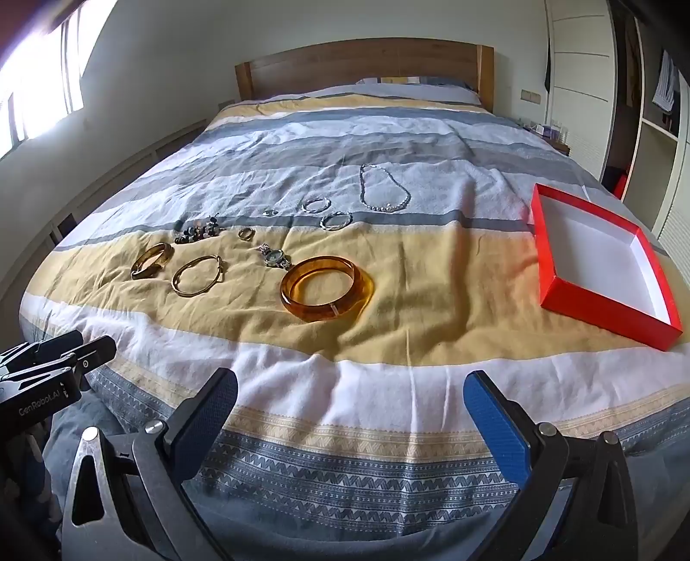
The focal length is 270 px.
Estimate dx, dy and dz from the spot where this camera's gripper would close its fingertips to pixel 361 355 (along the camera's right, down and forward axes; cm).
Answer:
(0.6, 0.8, 6.1)

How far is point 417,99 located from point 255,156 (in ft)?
3.69

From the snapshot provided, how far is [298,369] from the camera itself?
18.1cm

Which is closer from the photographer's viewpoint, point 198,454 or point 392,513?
point 198,454

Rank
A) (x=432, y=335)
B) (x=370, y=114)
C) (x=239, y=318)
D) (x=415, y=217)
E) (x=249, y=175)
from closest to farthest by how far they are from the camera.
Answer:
(x=432, y=335), (x=239, y=318), (x=415, y=217), (x=249, y=175), (x=370, y=114)

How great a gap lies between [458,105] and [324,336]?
149.9 centimetres

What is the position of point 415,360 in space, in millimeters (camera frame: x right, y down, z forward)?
(46, 48, 183)

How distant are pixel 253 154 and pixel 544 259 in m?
0.68

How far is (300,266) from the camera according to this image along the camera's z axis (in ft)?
0.85

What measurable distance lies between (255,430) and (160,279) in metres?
0.24

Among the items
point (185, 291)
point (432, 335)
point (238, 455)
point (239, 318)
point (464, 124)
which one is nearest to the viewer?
point (238, 455)

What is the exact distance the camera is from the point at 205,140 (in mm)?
1065

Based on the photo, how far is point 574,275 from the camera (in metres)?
0.22

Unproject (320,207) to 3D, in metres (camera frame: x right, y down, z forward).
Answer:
(-0.042, -0.119, 0.351)

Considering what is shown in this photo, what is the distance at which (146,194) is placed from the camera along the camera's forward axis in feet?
1.83

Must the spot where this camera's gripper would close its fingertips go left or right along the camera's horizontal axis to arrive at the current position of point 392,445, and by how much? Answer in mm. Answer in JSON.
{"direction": "right", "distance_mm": 24}

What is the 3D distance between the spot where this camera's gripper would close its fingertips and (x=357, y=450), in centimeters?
6.1

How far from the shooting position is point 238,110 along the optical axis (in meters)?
1.25

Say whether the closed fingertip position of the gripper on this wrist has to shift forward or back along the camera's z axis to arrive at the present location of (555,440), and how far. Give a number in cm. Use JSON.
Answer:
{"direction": "back", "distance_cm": 7.7}

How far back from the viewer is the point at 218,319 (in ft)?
0.71

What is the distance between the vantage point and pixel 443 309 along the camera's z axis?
0.686 feet

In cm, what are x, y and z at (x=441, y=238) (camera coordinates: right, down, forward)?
(9.7, -5.9, 27.0)

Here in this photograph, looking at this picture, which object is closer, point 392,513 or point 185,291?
point 392,513

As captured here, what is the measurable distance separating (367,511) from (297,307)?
166mm

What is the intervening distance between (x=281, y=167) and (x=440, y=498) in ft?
1.84

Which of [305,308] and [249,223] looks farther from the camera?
[249,223]

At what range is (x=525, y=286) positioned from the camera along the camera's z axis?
22.5 cm
